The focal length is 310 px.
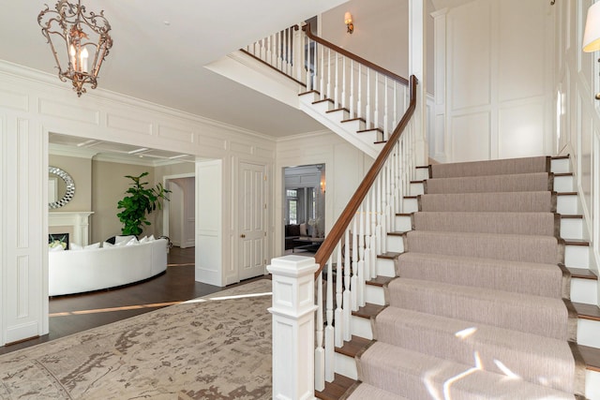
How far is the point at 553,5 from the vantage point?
3.66 meters

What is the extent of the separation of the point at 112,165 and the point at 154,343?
6762 millimetres

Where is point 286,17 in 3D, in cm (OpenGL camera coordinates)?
(-11, 148, -252)

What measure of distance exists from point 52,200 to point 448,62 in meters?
8.39

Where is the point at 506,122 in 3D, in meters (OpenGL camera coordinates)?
(2.88, 1.09, -4.36)

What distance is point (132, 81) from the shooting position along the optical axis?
365 cm

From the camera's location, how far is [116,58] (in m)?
3.12

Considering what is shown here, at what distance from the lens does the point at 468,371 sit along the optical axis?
1.65 meters

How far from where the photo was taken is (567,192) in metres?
2.42

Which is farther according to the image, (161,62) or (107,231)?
(107,231)

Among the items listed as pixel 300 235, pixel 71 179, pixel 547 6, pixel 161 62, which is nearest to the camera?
pixel 161 62

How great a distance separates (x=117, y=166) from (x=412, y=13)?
7.98 meters

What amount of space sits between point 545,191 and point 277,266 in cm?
228

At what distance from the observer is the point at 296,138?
635cm

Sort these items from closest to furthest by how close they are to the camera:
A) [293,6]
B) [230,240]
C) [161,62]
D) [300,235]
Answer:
[293,6]
[161,62]
[230,240]
[300,235]

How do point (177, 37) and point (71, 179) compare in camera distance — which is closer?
point (177, 37)

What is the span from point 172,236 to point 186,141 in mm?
5989

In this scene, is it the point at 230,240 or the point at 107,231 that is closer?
the point at 230,240

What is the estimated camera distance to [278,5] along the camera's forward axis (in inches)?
93.0

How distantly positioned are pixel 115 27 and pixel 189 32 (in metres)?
0.59

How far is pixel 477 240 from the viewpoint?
227cm

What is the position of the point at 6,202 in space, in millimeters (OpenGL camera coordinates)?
(-2985, -29, -3172)

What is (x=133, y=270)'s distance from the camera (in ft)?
17.6
